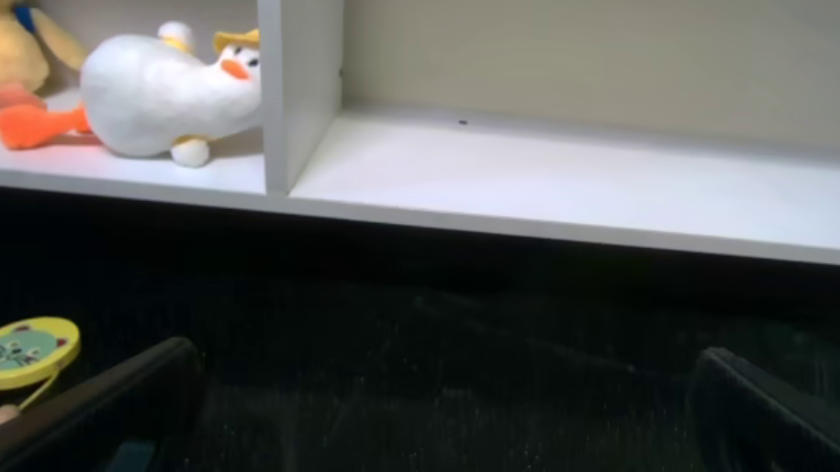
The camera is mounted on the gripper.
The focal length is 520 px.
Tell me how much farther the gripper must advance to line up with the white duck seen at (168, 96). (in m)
About 0.216 metres along the axis.

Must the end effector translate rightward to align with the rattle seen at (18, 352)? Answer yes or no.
No.

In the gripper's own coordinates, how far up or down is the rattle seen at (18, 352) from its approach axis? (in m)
Move the gripper 0.128 metres down.

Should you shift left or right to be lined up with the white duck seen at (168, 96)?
Left!

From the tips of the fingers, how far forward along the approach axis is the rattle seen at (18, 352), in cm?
Around 12.8 centimetres to go.

